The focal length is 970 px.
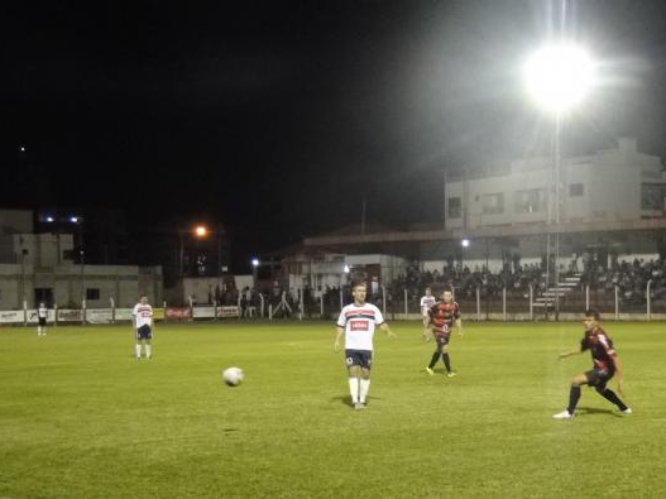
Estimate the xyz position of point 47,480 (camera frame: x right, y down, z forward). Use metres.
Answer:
(-3.29, 2.67, 11.14)

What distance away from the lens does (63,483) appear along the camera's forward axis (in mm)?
10983

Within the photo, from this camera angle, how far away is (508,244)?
76.5 m

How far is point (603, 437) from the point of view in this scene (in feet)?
44.9

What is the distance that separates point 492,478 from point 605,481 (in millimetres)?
1226

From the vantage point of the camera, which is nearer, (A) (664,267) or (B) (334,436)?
(B) (334,436)

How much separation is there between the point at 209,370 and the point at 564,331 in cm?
2645

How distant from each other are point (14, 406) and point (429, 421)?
8.31 m

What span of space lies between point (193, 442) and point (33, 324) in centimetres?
5982

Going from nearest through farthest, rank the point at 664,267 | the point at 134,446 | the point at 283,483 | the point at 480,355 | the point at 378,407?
the point at 283,483 < the point at 134,446 < the point at 378,407 < the point at 480,355 < the point at 664,267

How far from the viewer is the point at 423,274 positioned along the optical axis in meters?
77.8

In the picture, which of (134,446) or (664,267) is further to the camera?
(664,267)

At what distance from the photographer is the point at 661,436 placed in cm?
1373

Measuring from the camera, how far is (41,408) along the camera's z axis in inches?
713

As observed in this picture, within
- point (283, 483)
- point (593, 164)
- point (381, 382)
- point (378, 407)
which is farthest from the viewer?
point (593, 164)

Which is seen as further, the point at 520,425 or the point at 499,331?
the point at 499,331

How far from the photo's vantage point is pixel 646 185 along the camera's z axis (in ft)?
258

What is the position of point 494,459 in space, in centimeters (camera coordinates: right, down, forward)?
(200, 260, 1206)

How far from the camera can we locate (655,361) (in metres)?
27.1

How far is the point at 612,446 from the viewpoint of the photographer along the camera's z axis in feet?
42.4

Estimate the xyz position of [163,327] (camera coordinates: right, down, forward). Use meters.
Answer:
(-11.40, 5.27, 65.14)

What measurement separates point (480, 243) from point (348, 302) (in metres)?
11.8

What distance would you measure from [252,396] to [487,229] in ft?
189
